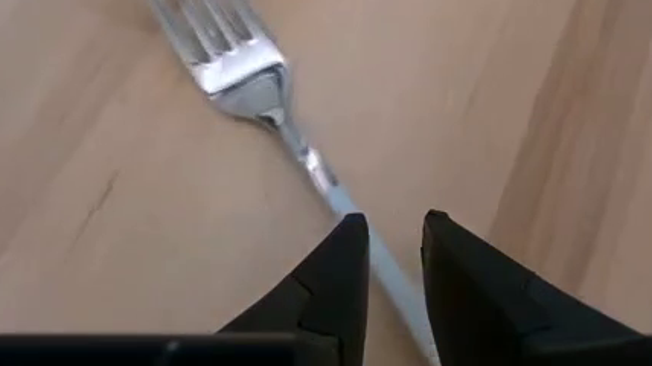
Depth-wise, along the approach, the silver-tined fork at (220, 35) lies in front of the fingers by 0.052 meters.
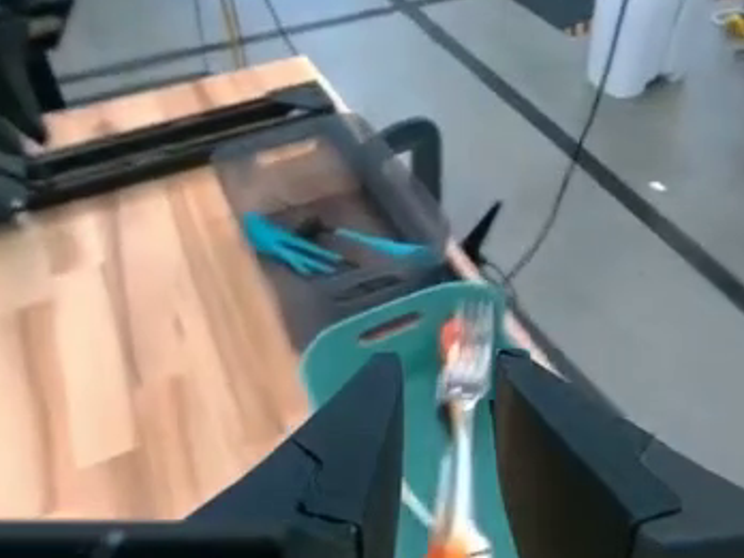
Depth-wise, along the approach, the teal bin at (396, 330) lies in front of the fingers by 0.329 meters.
